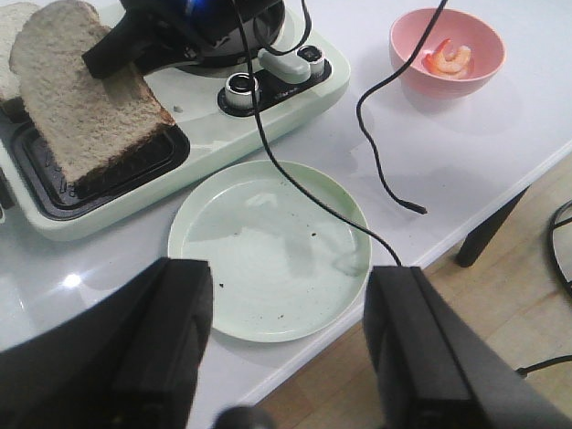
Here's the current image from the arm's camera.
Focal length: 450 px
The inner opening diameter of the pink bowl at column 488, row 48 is 12.8 centimeters.
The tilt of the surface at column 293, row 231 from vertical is 89 degrees.
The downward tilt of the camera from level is 59 degrees.
